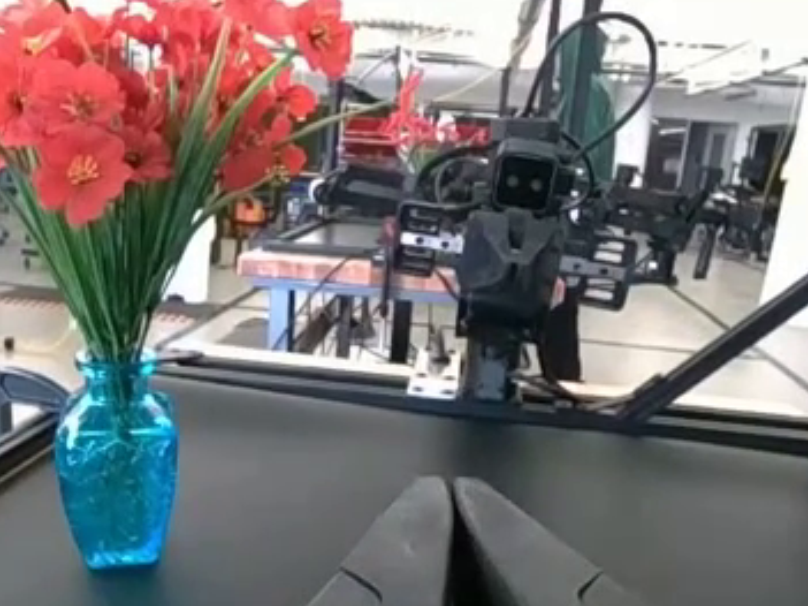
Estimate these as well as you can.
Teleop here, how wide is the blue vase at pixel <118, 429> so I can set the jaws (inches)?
approx. 2.6in
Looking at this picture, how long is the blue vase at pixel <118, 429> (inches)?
approx. 4.9in
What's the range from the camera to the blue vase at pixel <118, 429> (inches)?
approx. 16.9in
